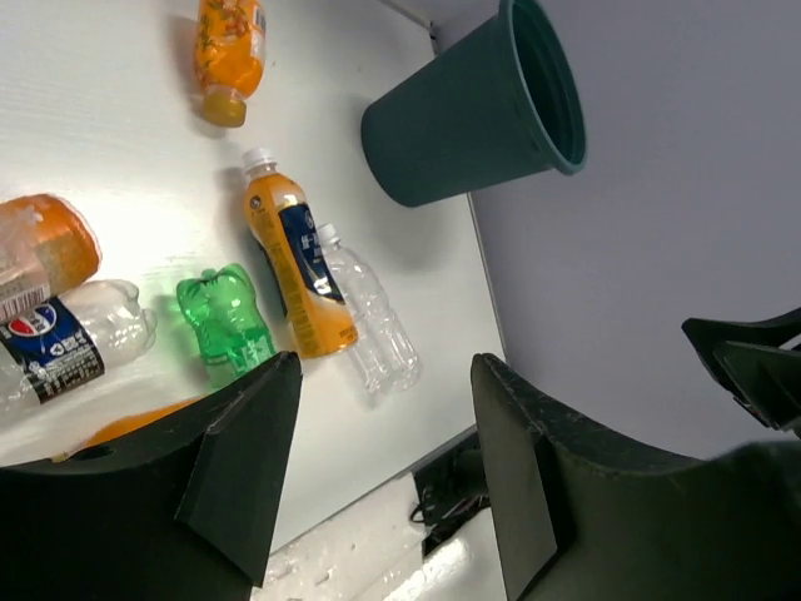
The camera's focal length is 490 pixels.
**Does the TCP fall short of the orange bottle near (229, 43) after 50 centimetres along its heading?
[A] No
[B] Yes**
[A]

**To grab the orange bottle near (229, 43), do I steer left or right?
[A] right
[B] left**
[B]

